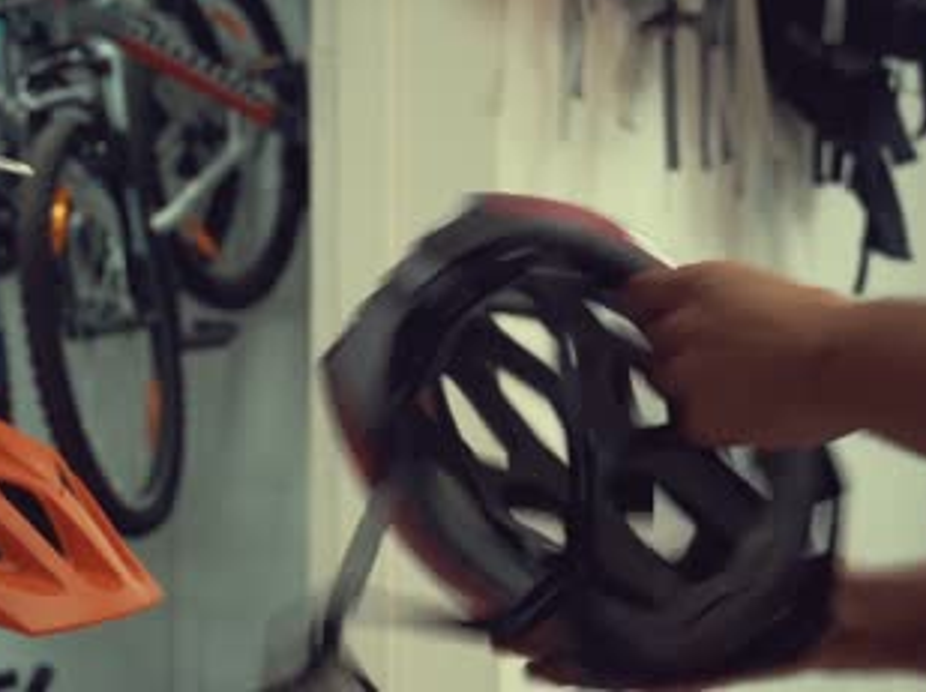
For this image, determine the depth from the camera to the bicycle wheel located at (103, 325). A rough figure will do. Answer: 433 cm
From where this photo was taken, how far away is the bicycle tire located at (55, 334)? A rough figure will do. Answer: 403 cm
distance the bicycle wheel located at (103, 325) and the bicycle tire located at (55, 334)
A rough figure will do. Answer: 31 cm
